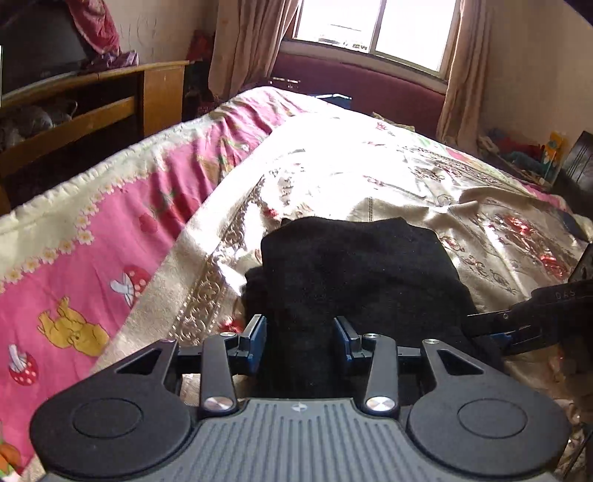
Pixel (118, 214) is how far from the camera? -> around 28.2 centimetres
Find the distance between pixel (246, 63) and the camera. -> around 174.3 centimetres
Work out how far pixel (110, 189) is from the camera's viewpoint. -> around 30.8 centimetres
